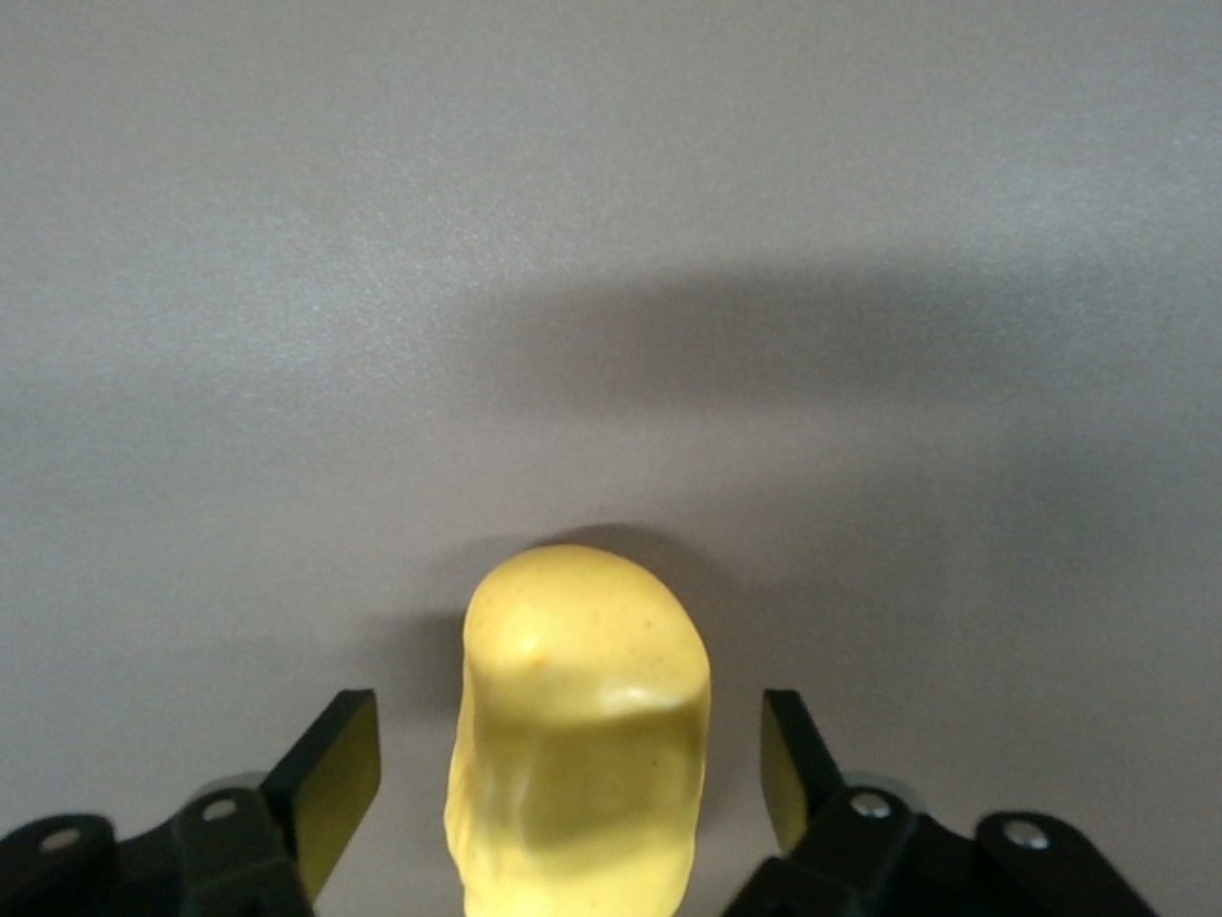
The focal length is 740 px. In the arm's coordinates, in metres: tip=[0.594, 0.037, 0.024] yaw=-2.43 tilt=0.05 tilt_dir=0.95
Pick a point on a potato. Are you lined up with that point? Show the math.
Potato: pixel (575, 726)
Going straight down, the gripper lands at: (570, 746)
Gap right in the picture ≈ 0.004 m
Gap up in the picture ≈ 0.019 m
Picture right, in the arm's axes = (cos(yaw), sin(yaw)) = (cos(-2.43), sin(-2.43)) = (-0.757, -0.653)
Picture up, in the arm's axes = (-sin(yaw), cos(yaw)) = (0.653, -0.757)
Move = gap right × picture right + gap up × picture up = 0.004 × (-0.757, -0.653) + 0.019 × (0.653, -0.757) = (0.009, -0.017) m
New position = tip + move = (0.594, 0.037) + (0.009, -0.017) = (0.603, 0.020) m
Length of the move = √(0.009² + (-0.017)²) = 0.019 m
Lined up (within 0.02 m)? 0.019 < 0.02, so yes
